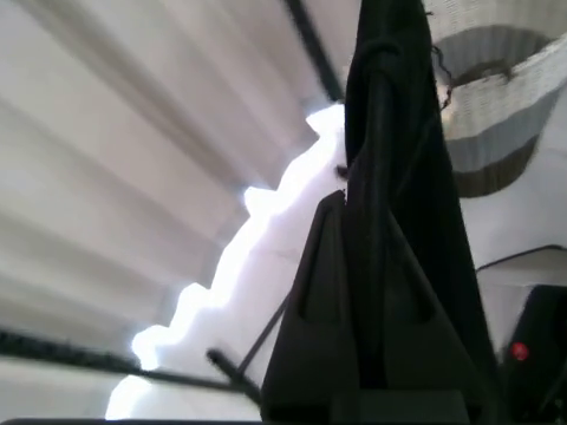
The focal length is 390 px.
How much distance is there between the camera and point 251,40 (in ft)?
4.09

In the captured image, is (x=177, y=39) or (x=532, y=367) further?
(x=177, y=39)

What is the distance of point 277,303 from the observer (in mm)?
1168

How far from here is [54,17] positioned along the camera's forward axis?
34.65 inches

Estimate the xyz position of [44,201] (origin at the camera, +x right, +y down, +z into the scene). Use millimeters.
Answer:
(-604, -28, 1024)

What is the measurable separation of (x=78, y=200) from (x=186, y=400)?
0.64 metres

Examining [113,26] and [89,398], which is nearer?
[113,26]

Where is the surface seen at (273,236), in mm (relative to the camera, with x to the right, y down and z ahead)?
(-32, 83, 1294)

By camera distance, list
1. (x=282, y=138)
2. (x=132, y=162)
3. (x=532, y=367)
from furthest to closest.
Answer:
1. (x=282, y=138)
2. (x=132, y=162)
3. (x=532, y=367)

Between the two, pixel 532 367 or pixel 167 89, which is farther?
pixel 167 89

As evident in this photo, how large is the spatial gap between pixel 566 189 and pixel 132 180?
1.22m

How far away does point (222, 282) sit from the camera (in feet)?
4.20

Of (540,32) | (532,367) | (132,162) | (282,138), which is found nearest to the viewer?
(532,367)

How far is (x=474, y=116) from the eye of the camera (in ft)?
2.56

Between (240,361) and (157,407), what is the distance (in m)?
0.28

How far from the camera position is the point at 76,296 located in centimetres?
119.2

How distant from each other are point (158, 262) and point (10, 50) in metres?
0.73

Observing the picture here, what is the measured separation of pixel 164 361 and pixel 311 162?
0.81 metres

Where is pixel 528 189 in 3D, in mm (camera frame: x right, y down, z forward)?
(687, -64, 1025)

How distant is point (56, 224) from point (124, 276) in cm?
28.0

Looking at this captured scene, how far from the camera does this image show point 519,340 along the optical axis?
64.7cm

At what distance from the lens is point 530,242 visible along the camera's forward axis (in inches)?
37.61

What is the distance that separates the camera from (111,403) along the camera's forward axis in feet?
3.98
